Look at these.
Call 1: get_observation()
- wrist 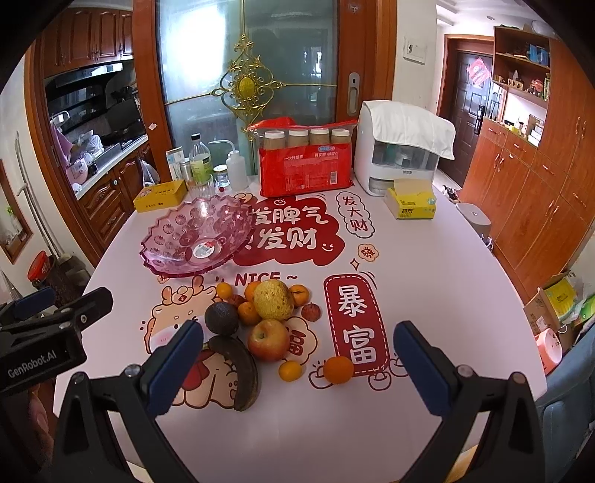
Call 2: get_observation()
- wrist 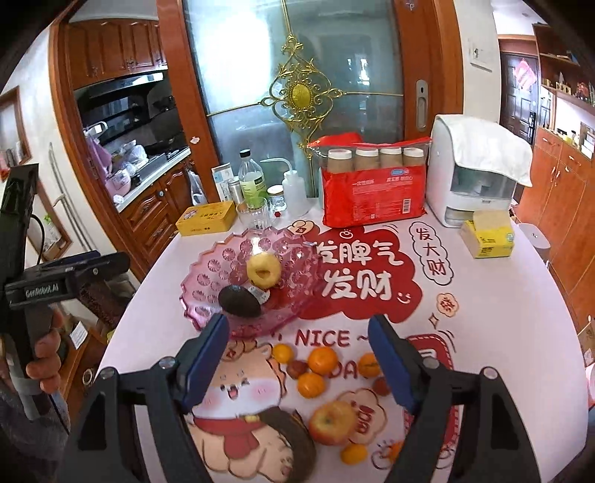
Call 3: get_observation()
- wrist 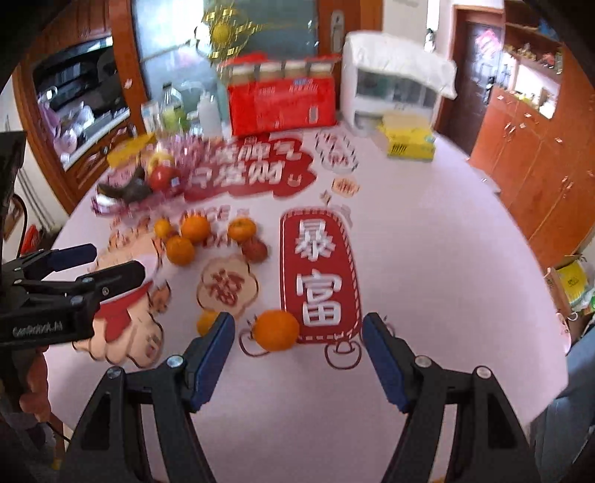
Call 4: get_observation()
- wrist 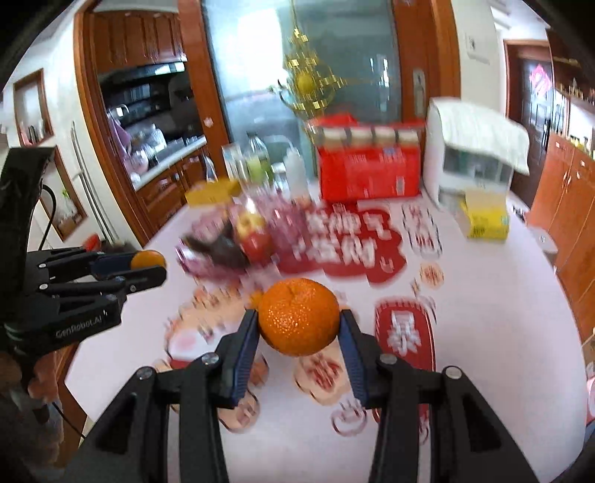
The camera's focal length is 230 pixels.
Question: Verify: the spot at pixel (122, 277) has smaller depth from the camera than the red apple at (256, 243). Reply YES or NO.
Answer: YES.

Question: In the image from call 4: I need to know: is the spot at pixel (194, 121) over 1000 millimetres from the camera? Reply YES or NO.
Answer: YES.

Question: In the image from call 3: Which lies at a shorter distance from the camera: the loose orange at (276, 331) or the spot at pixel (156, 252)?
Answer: The loose orange at (276, 331).

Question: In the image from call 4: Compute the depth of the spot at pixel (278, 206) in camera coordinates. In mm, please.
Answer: Roughly 521 millimetres.

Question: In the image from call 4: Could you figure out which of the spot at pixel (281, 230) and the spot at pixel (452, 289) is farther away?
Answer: The spot at pixel (281, 230).

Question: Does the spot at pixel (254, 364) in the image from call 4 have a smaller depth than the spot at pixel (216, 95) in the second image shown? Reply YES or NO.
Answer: YES.

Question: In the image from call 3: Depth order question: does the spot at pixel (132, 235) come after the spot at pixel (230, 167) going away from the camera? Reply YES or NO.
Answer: NO.

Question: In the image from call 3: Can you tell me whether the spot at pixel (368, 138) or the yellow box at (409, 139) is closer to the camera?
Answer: The yellow box at (409, 139).

